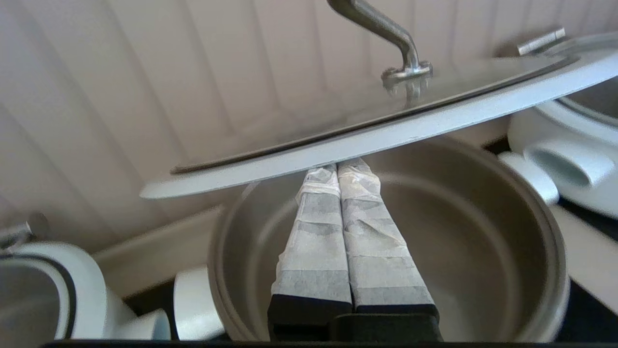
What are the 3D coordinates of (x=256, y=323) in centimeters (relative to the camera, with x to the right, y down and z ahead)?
(-5.4, 14.7, 31.6)

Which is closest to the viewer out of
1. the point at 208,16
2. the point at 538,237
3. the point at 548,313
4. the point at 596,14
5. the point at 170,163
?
the point at 548,313

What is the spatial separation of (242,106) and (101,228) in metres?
0.287

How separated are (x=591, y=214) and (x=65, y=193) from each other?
71.3 centimetres

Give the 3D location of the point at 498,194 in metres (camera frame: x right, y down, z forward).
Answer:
(0.207, 0.017, 0.339)

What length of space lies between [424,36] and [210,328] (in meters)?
0.503

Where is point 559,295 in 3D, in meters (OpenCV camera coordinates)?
(0.179, 0.084, 0.222)

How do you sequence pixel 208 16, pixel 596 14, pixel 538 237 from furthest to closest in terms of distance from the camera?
pixel 596 14, pixel 208 16, pixel 538 237

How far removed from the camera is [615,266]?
36.2 cm

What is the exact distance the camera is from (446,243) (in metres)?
0.396

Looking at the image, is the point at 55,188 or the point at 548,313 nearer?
the point at 548,313

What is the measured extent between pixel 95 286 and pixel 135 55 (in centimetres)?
26.4

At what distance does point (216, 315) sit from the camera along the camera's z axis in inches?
11.32

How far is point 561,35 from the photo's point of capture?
586mm

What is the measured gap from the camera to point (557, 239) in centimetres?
25.7

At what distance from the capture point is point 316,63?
1.517 ft

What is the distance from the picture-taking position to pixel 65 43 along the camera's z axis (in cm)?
34.2

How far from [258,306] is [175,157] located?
0.255m

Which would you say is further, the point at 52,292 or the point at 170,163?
the point at 170,163

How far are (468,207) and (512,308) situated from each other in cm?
13.5

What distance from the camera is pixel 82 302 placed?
27.5cm

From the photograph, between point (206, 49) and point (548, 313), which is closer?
point (548, 313)

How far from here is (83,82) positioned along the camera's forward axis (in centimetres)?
36.9
